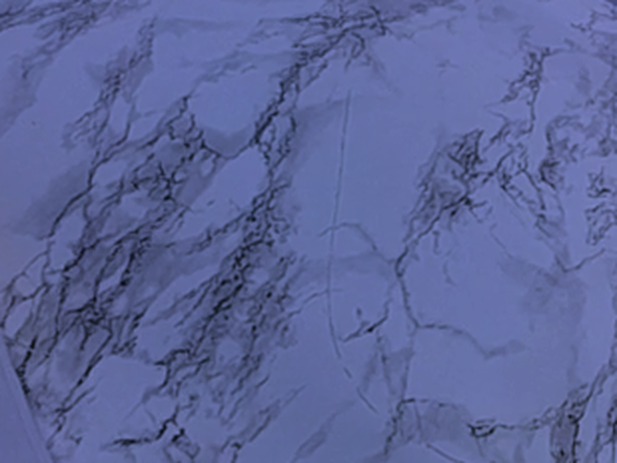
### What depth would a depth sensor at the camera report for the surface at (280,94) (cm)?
approximately 39.9 cm

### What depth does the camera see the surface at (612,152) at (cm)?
approximately 42.8 cm

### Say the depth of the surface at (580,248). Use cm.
approximately 36.4 cm

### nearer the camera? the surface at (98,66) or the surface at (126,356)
the surface at (126,356)

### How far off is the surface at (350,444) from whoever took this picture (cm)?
approximately 27.1 cm

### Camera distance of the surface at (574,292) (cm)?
approximately 34.3 cm

